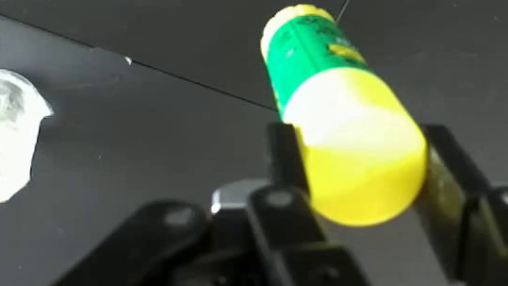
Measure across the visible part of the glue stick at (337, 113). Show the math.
Actual span ~ 2.6 cm
Edges: (296, 128), (393, 94)
Span in pixels = sqrt((393 - 296)**2 + (128 - 94)**2) = 103 px
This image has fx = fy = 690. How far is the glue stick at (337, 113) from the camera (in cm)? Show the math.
Depth = focal length * actual span / span in pixels = 690 * 2.6 / 103 = 17.4 cm
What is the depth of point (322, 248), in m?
0.104
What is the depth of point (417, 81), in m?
0.453
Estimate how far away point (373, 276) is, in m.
0.529
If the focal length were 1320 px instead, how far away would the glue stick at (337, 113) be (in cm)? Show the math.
Depth = focal length * actual span / span in pixels = 1320 * 2.6 / 103 = 33.3 cm
